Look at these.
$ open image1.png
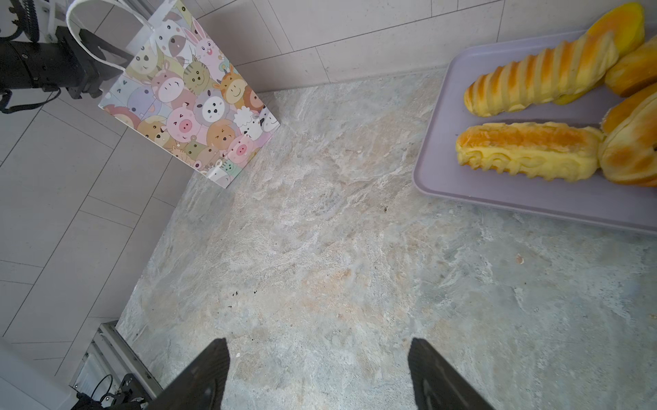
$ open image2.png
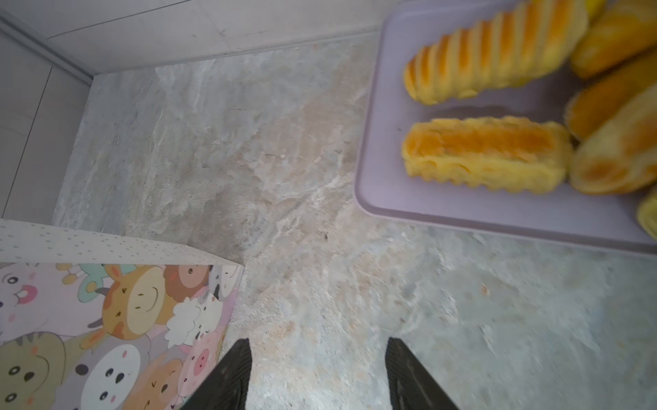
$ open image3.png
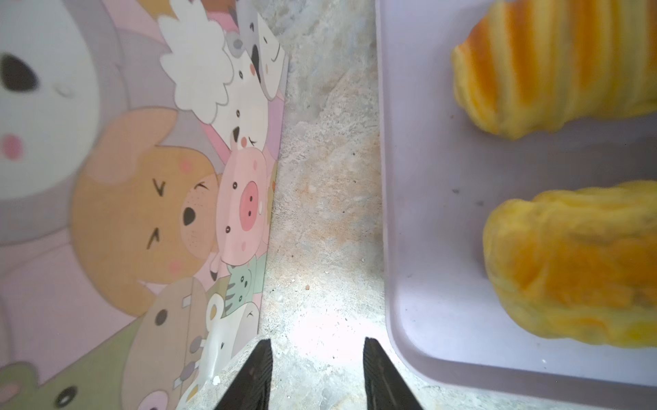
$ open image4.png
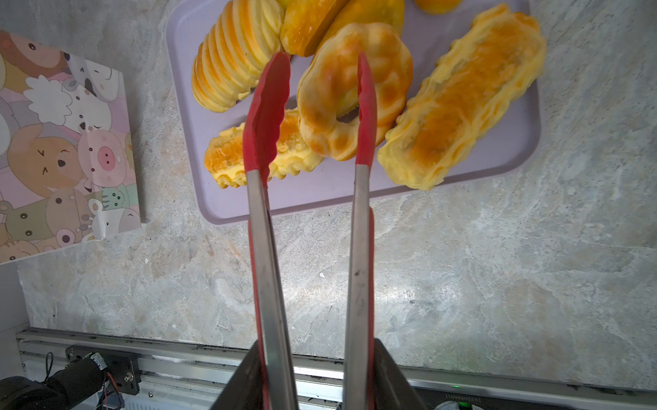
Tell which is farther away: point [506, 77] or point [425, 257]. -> Point [425, 257]
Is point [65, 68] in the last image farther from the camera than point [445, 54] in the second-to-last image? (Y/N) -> Y
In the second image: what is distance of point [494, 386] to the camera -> 218 millimeters
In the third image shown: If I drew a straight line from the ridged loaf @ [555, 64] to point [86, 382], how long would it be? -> 200 millimeters
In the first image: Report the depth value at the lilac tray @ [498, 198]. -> 310 millimeters
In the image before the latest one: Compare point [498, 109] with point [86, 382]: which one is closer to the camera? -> Point [86, 382]
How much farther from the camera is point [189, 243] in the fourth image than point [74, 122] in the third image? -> 286 millimeters
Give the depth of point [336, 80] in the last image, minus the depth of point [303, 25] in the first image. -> -313 millimeters
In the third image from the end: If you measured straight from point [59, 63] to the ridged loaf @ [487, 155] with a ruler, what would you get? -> 814 millimeters
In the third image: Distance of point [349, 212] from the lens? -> 165 millimeters
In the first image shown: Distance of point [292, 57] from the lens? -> 563 millimeters
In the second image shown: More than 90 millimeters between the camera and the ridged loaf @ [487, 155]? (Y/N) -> Y
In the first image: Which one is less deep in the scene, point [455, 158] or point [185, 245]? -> Point [455, 158]
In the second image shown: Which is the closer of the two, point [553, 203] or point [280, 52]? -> Point [553, 203]
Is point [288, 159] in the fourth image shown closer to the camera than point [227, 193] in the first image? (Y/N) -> Y
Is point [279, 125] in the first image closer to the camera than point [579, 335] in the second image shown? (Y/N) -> N
